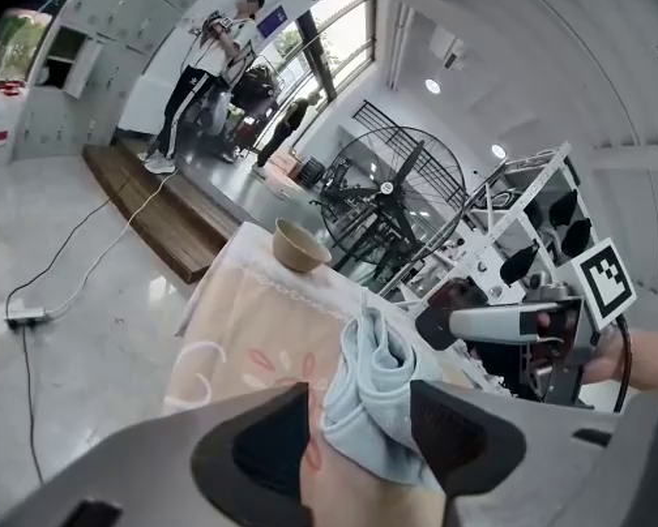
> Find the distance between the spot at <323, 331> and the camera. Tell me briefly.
The z-distance from the camera to the spot at <323, 331> is 0.260 m.
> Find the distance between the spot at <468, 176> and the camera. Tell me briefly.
The z-distance from the camera to the spot at <468, 176> is 5.206 m.
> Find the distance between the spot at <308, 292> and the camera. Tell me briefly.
The z-distance from the camera to the spot at <308, 292> is 0.323 m.
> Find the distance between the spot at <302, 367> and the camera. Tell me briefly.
The z-distance from the camera to the spot at <302, 367> is 0.189 m.
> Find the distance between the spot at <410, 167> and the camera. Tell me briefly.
The z-distance from the camera to the spot at <410, 167> is 0.944 m.
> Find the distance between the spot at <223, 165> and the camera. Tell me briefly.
The z-distance from the camera to the spot at <223, 165> is 2.414 m.
